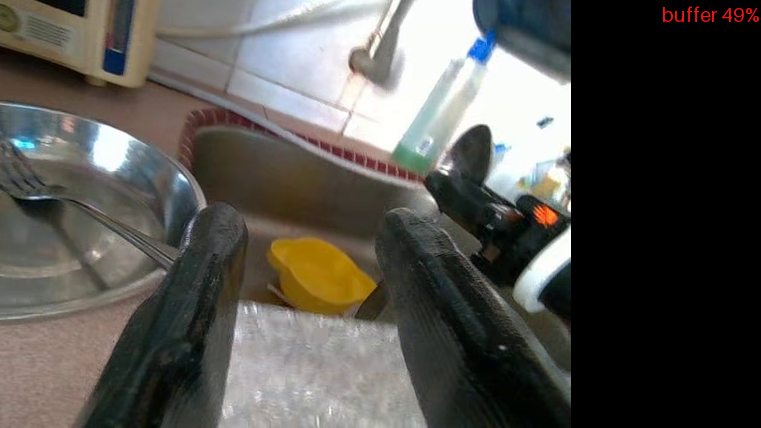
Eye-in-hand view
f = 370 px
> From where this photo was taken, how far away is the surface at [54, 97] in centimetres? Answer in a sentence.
The camera is 30.0 cm from the surface at [54, 97].
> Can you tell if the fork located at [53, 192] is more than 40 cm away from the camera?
no
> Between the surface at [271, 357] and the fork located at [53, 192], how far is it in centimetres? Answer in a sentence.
My estimate is 15.1 cm.
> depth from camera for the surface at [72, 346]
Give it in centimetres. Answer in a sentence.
That's 14.1 cm.
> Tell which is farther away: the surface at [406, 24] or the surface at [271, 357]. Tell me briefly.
Farther: the surface at [406, 24]
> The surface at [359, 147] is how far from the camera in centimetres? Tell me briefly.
Roughly 56.4 cm.
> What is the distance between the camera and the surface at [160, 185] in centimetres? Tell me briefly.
22.4 cm from the camera.
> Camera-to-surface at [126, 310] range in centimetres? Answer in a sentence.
The surface at [126, 310] sits about 16.0 cm away.
